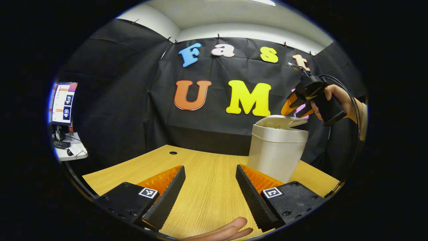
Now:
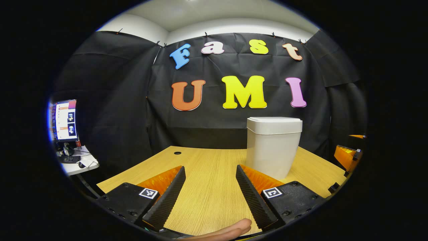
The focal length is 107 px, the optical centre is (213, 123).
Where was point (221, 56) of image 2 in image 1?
[231, 59]
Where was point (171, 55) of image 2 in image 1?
[180, 52]
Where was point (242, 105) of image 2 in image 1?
[246, 112]
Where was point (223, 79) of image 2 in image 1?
[230, 82]
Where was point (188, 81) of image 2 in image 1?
[194, 81]
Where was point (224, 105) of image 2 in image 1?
[228, 110]
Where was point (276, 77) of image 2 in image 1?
[282, 86]
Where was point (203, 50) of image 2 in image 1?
[213, 51]
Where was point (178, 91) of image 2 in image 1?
[182, 90]
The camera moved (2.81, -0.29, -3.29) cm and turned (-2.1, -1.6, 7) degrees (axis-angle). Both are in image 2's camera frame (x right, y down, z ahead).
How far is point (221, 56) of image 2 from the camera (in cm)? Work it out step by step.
Match in image 1: (231, 59)
Lens distortion: too large to triangulate
Depth by eye ≈ 82.4 cm
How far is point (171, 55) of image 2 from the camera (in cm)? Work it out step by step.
Match in image 1: (180, 52)
Lens distortion: too large to triangulate
Depth by eye ≈ 86.5 cm
